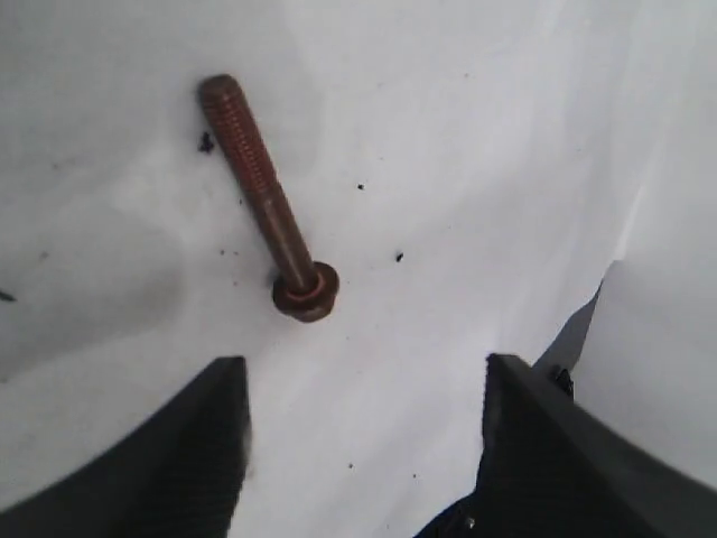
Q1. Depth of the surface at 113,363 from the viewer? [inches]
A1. Roughly 5.1 in from the viewpoint.

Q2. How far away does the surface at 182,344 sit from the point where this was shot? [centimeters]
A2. Approximately 14.3 cm.

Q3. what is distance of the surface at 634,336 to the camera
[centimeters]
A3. Roughly 63.9 cm from the viewpoint.

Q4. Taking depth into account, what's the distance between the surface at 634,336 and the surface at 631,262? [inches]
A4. Just about 3.6 in.

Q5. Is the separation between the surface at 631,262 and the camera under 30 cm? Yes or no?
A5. No.

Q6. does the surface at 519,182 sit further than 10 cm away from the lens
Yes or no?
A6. Yes.

